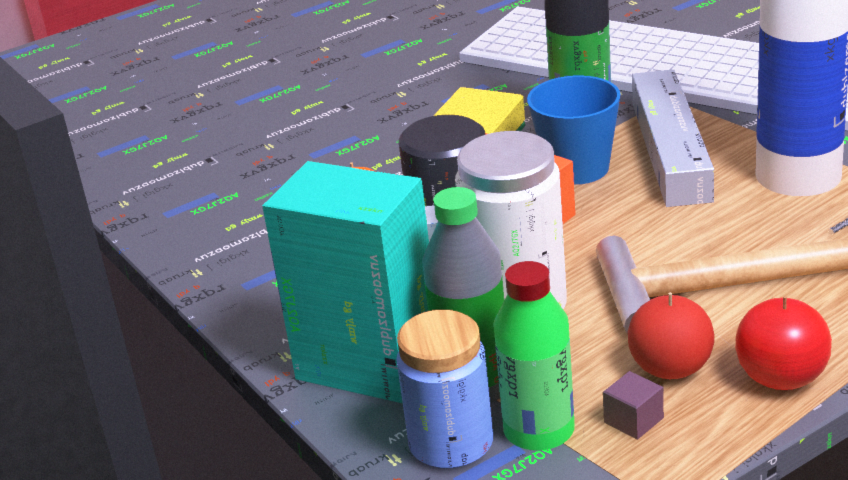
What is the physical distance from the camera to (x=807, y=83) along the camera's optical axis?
1.20 m

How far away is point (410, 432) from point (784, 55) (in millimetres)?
469

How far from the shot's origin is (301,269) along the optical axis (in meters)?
1.04

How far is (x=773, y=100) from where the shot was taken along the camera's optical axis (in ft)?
4.01

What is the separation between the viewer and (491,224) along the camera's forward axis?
1.07 m

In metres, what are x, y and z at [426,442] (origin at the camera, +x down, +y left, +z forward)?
(0.142, -0.002, 0.989)

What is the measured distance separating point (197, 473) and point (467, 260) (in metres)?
1.58

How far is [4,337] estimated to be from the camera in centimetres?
77.5

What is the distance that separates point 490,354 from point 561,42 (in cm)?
40.2

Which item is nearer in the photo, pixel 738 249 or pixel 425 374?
pixel 425 374

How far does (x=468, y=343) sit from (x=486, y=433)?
0.08m

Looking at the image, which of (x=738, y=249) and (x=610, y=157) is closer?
(x=738, y=249)

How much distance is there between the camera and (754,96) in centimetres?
139.1

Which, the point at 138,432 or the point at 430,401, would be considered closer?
the point at 138,432

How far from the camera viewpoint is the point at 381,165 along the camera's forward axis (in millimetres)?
1384

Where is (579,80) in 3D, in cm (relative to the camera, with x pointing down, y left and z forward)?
(-15.0, -14.6, 133.1)

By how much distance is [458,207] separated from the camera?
0.98m
